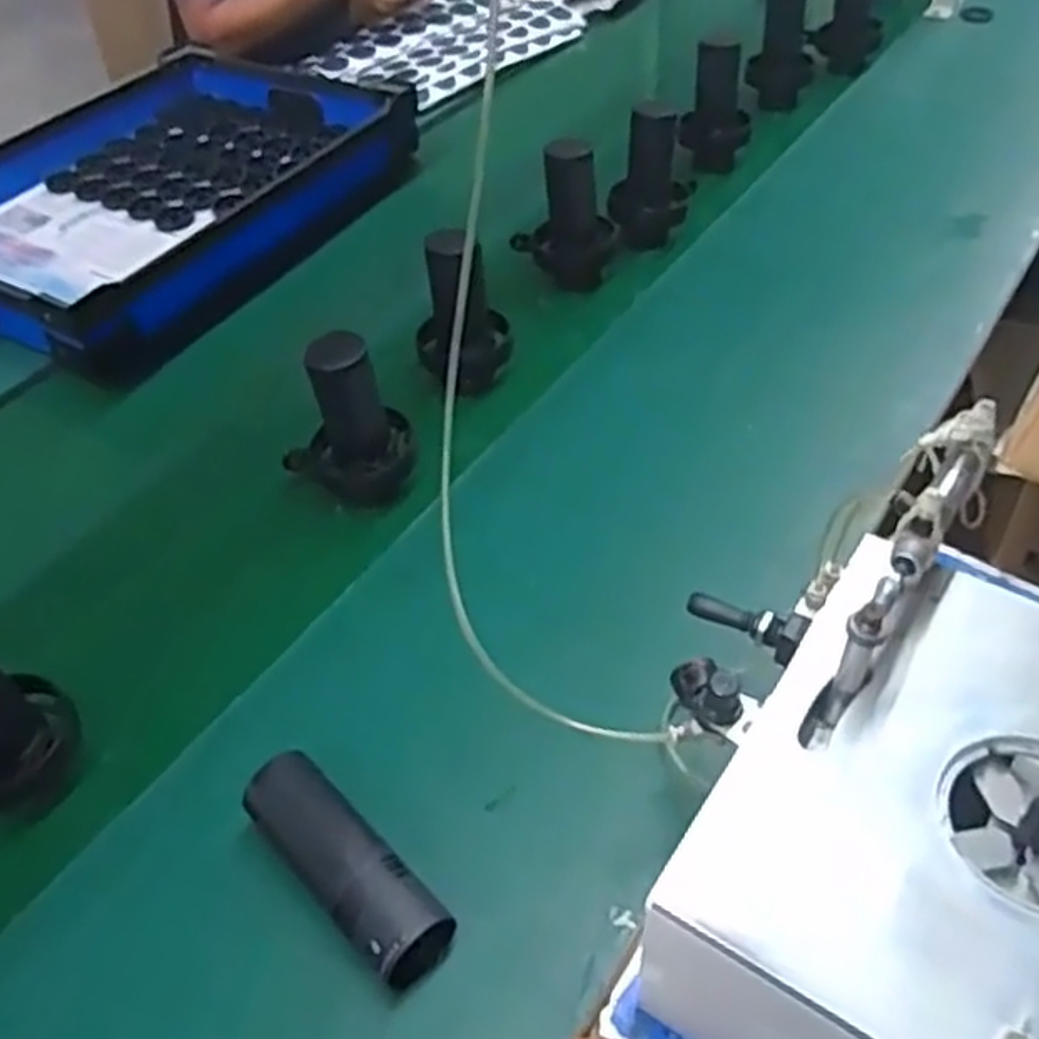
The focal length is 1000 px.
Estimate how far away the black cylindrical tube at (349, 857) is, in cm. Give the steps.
Endpoints: (263, 764), (433, 970)
Real size ≈ 17.5 cm
Size in the image = √((433 - 263)² + (970 - 764)²) = 267 px
Depth = focal length · real size / size in the image = 1000 · 17.5 / 267 = 65.5 cm
